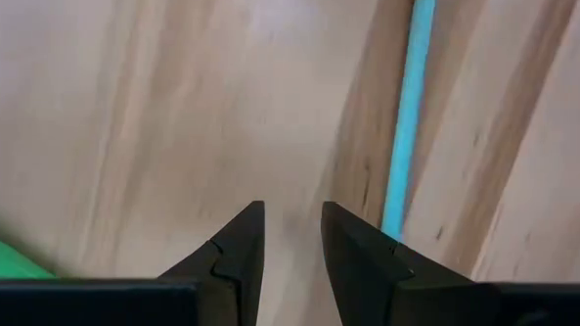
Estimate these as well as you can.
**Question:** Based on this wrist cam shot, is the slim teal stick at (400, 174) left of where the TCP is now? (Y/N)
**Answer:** N

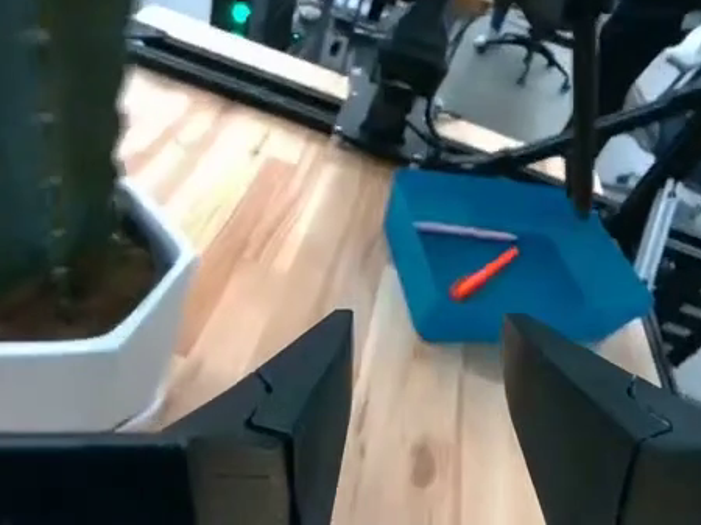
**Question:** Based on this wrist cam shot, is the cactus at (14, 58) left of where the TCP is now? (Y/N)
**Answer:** Y

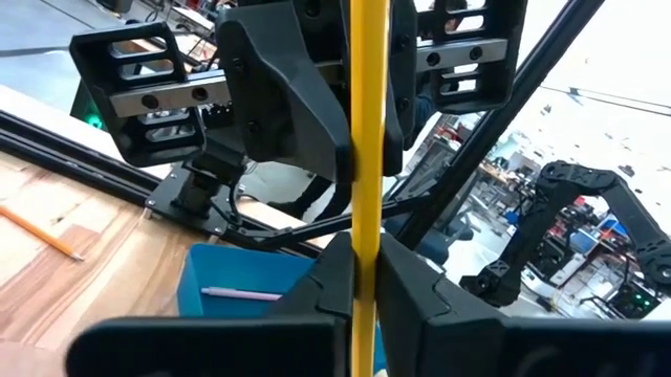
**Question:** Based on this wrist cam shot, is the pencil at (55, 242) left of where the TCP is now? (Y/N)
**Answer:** Y

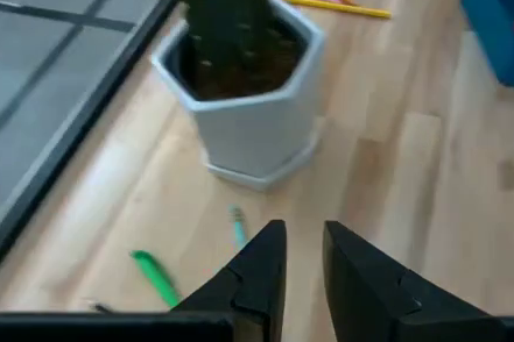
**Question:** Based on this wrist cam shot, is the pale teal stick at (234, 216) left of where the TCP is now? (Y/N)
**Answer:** Y

